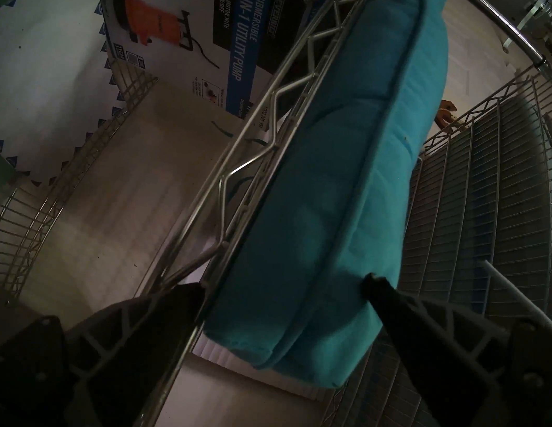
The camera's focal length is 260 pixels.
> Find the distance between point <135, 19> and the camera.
0.336 m.
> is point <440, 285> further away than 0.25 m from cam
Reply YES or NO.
YES.
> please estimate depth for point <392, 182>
0.125 m.
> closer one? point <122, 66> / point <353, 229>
Point <353, 229>.
